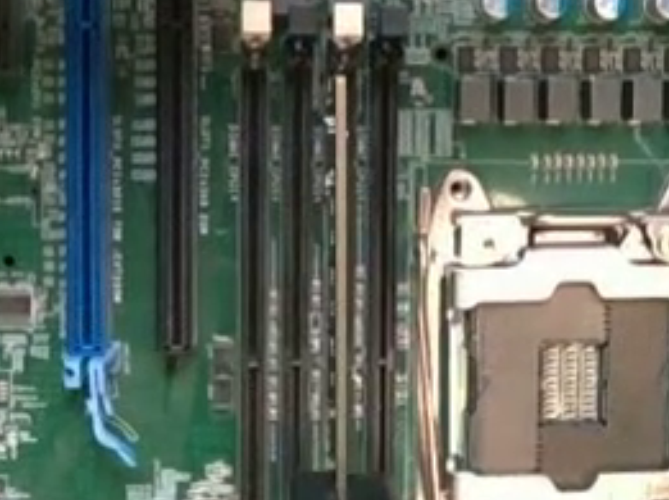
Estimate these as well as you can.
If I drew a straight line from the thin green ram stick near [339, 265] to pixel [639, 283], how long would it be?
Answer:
0.073 meters
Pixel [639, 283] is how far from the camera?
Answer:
0.251 meters
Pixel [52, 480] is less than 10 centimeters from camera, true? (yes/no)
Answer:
no
